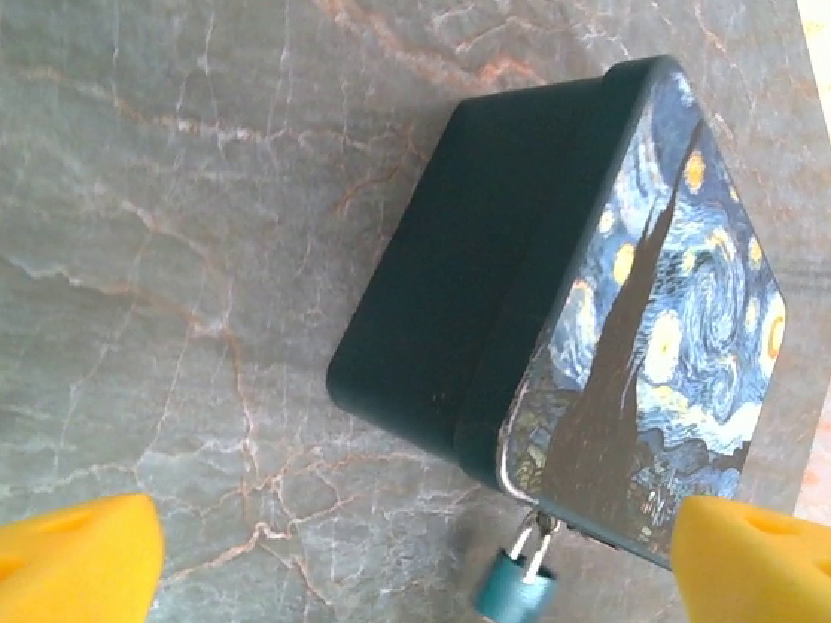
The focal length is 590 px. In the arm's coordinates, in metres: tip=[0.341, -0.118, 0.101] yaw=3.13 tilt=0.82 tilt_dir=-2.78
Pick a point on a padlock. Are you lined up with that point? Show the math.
Padlock: pixel (516, 586)
Going straight down, the gripper lands at: (182, 396)
Offset right in the image ≈ 0.124 m
Offset up in the image ≈ -0.112 m
Image right, in the arm's axes = (cos(yaw), sin(yaw)) = (cos(3.13), sin(3.13)) = (-1.000, 0.012)
Image up, in the arm's axes = (-sin(yaw), cos(yaw)) = (-0.012, -1.000)
Move = offset right × image right + offset up × image up = 0.124 × (-1.000, 0.012) + (-0.112) × (-0.012, -1.000) = (-0.123, 0.113) m
Target = tip + move = (0.341, -0.118) + (-0.123, 0.113) = (0.218, -0.005) m
Distance to move = √((-0.123)² + 0.113²) = 0.167 m
Lined up (within 0.02 m)? 0.167 ≥ 0.02, so no
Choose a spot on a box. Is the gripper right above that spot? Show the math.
Box: pixel (535, 246)
Going straight down, the gripper lands at: (182, 396)
Offset right in the image ≈ 0.068 m
Offset up in the image ≈ 0.038 m
Image right, in the arm's axes = (cos(yaw), sin(yaw)) = (cos(3.13), sin(3.13)) = (-1.000, 0.012)
Image up, in the arm's axes = (-sin(yaw), cos(yaw)) = (-0.012, -1.000)
Move = offset right × image right + offset up × image up = 0.068 × (-1.000, 0.012) + 0.038 × (-0.012, -1.000) = (-0.068, -0.037) m
Target = tip + move = (0.341, -0.118) + (-0.068, -0.037) = (0.273, -0.155) m
Distance to move = √((-0.068)² + (-0.037)²) = 0.077 m
Lined up (within 0.02 m)? 0.077 ≥ 0.02, so no
